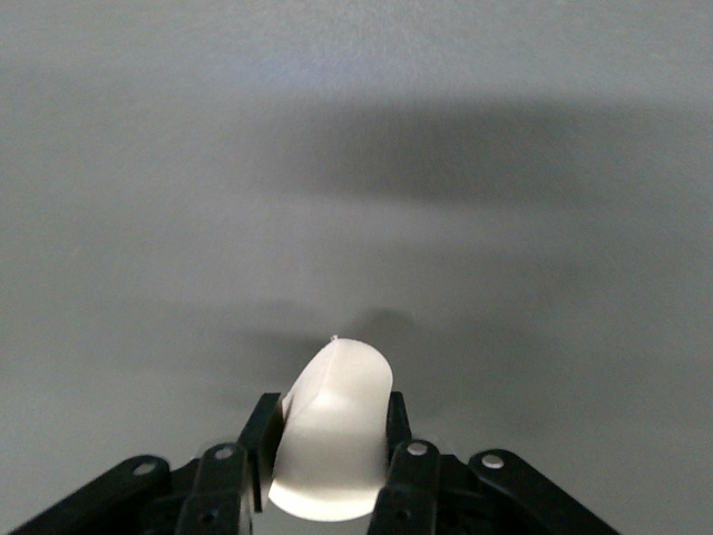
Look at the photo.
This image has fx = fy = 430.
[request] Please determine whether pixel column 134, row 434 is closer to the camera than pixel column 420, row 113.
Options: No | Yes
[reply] No
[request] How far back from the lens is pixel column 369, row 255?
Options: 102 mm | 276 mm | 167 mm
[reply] 167 mm
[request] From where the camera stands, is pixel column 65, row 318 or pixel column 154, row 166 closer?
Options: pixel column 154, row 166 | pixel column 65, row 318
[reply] pixel column 154, row 166
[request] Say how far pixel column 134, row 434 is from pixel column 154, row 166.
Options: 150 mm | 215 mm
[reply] 150 mm
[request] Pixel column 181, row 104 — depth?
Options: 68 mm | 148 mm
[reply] 148 mm
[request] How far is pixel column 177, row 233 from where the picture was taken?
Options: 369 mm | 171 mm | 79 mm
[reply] 171 mm
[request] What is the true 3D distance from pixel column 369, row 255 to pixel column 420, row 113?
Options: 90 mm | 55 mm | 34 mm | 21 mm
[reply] 55 mm
